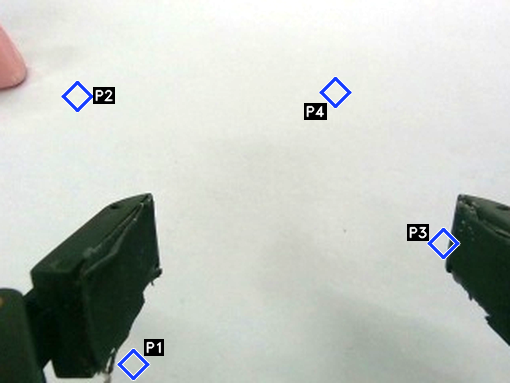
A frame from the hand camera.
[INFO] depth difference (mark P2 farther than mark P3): 0.067 metres
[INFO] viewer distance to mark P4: 0.205 metres
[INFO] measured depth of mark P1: 0.125 metres
